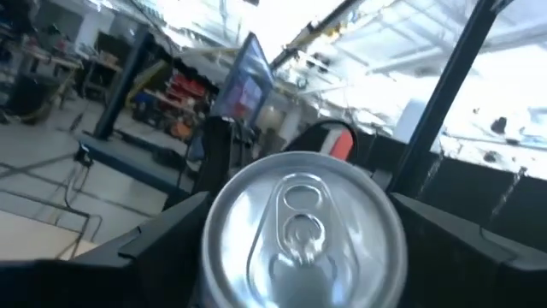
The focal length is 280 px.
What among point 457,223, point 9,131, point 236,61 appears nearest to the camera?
point 457,223

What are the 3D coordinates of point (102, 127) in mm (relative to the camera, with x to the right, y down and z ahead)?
(-594, -102, 945)

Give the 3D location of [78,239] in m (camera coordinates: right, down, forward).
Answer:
(-0.321, 0.135, 0.444)

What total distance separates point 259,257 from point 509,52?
4114mm

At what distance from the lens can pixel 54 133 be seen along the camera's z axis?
3444 mm

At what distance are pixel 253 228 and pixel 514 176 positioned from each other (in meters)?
2.694

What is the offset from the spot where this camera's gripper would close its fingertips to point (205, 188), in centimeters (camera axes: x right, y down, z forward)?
(-13.9, 3.9, 39.9)

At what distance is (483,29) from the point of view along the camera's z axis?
1.688 feet

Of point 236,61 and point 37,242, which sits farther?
point 236,61

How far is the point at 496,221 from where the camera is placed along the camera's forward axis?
2.044 meters

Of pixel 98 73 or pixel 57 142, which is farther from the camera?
pixel 98 73

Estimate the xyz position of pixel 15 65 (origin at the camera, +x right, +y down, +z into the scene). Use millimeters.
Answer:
(-3171, -1113, 3346)

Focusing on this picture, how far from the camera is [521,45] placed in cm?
293.0

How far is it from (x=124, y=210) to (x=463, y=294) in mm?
2961

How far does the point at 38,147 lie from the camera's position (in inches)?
114.95

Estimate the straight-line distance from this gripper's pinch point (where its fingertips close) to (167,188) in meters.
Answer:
0.843

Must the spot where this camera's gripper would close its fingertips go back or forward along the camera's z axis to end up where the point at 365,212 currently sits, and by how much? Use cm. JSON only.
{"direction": "back", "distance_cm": 2.3}

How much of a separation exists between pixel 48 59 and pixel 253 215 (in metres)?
5.086

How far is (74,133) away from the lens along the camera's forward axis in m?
3.773

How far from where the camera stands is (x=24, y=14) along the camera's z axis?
3.238 m

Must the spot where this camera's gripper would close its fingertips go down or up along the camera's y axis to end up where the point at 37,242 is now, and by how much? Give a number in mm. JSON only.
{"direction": "down", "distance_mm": 100}

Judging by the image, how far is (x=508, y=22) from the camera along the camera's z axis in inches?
112.81

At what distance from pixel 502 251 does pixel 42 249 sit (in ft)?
1.623

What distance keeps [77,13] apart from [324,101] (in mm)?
4120

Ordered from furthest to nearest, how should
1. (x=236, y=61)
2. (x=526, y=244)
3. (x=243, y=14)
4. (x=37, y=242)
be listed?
(x=243, y=14), (x=526, y=244), (x=236, y=61), (x=37, y=242)

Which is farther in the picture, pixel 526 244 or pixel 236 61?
pixel 526 244

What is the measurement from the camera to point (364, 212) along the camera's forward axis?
87mm
